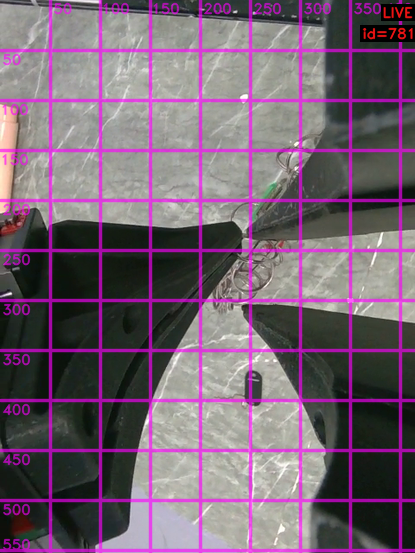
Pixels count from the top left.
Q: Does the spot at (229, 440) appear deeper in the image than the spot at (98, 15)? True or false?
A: true
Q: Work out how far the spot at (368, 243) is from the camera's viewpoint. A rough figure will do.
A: It's 38 cm away.
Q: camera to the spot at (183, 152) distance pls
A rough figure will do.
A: Roughly 44 cm.
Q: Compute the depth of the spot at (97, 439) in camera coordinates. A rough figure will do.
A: 9 cm.
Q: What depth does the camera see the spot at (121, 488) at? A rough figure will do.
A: Its depth is about 10 cm.
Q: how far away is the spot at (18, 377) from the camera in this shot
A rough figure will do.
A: Approximately 8 cm.
